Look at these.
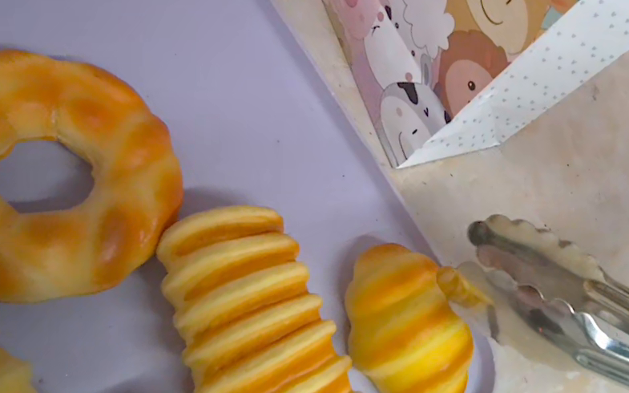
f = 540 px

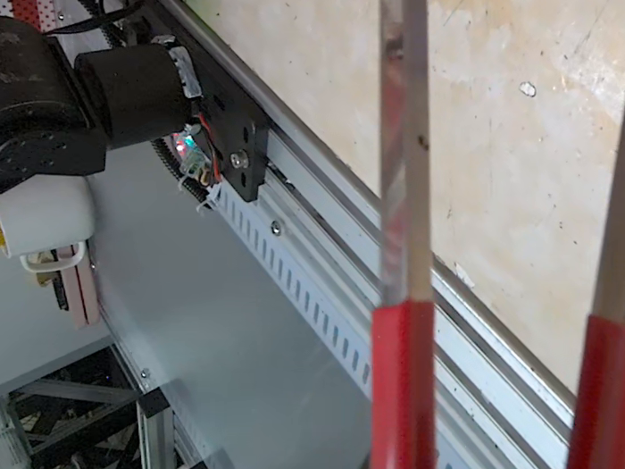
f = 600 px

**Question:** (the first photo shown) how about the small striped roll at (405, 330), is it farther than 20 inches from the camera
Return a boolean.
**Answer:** False

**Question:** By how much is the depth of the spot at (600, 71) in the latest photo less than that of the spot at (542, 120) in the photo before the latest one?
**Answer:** 10.5 inches

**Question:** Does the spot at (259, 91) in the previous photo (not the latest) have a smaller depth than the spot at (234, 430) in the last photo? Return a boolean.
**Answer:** True

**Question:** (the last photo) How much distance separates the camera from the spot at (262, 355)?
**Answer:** 21.1 inches

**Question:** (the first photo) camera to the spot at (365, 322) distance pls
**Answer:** 11.3 inches

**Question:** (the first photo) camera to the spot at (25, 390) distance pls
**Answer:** 8.7 inches

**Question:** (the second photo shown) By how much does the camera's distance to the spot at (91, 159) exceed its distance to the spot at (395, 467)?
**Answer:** 14.4 inches

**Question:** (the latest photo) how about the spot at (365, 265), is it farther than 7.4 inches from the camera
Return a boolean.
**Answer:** True

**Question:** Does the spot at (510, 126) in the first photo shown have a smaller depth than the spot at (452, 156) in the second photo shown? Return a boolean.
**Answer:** False

